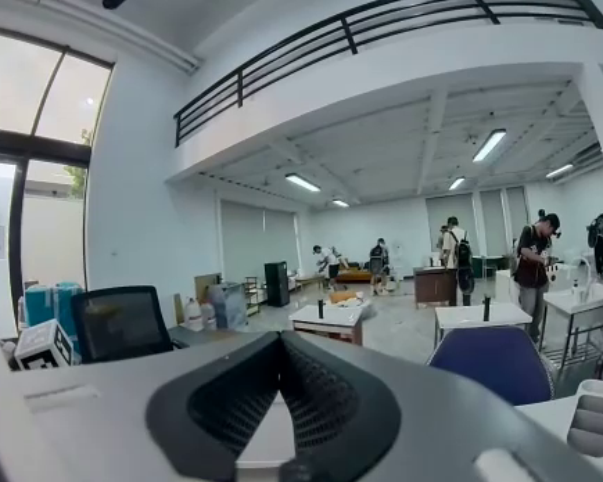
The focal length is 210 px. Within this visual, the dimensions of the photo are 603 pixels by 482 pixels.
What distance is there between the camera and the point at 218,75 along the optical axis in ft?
8.54

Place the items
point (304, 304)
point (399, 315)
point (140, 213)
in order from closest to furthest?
1. point (140, 213)
2. point (399, 315)
3. point (304, 304)

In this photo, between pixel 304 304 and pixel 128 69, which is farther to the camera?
pixel 304 304

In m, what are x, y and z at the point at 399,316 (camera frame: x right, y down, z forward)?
(1.695, 1.296, 3.373)

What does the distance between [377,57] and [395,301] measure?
4177 mm

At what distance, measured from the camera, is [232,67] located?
2.46 m

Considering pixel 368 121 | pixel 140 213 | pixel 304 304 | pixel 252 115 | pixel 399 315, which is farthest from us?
pixel 304 304

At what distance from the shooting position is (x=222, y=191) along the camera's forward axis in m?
3.89

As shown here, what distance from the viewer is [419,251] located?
5192 millimetres

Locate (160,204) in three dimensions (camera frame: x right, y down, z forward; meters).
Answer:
(-2.161, -0.554, 2.763)

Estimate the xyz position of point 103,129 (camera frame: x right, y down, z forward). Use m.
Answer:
(-2.716, -1.537, 1.933)

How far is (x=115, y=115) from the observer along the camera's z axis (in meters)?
2.05

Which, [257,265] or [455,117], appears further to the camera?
[257,265]

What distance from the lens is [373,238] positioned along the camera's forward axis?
5.78 m

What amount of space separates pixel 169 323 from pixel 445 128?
4.86m

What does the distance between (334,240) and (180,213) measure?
4.37 m

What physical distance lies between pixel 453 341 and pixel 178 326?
3.54 meters

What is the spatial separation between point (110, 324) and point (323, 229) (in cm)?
576.7

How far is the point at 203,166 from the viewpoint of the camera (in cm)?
263.0

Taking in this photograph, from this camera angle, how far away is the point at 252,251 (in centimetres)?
464.9

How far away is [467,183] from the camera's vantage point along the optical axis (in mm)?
4464

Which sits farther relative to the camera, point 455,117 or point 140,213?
point 140,213

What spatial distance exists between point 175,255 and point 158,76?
3.17 meters
